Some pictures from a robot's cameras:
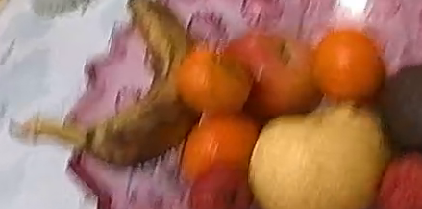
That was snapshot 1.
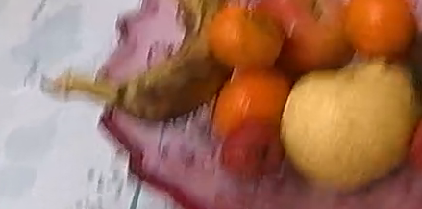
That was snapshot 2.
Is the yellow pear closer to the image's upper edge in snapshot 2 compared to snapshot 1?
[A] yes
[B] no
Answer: A
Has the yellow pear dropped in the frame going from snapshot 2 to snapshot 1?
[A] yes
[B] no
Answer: A
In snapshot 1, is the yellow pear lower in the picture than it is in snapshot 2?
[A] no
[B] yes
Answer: B
